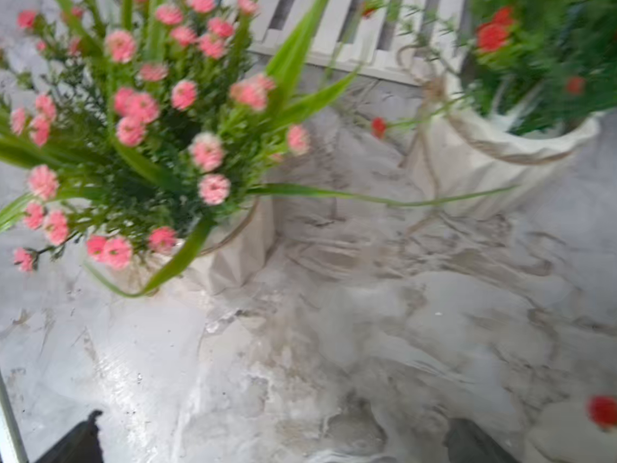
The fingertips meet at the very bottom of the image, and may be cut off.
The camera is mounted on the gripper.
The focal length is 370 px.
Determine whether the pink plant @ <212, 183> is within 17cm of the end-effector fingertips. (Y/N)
Y
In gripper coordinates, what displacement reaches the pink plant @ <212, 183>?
left by 2.4cm; up by 4.3cm; forward by 6.5cm
